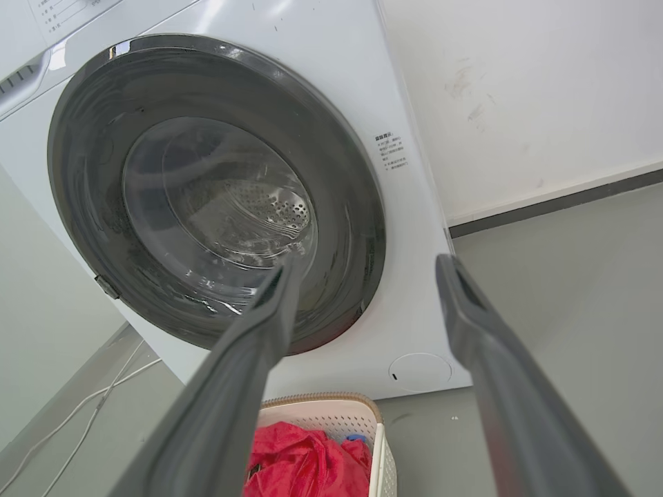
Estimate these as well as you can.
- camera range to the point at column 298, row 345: 56.0 centimeters
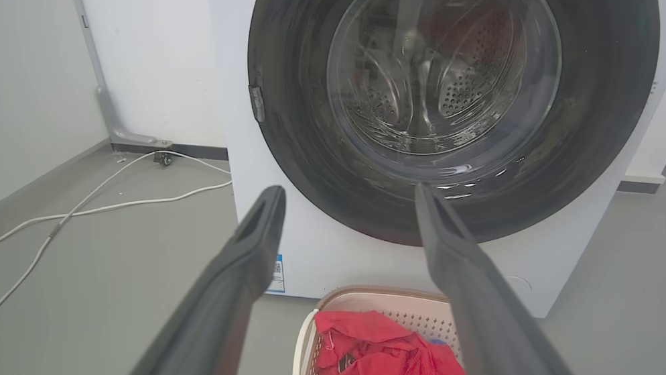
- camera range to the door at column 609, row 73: 34.4 centimeters
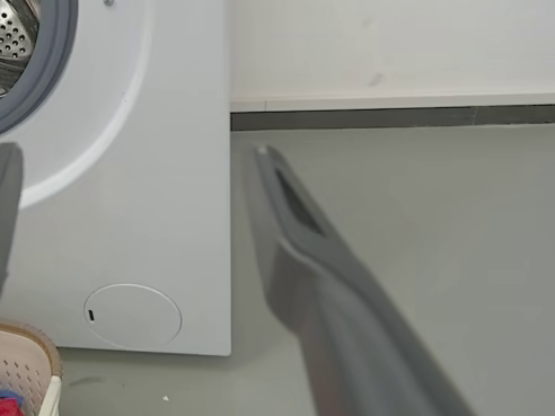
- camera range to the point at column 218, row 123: 49.5 centimeters
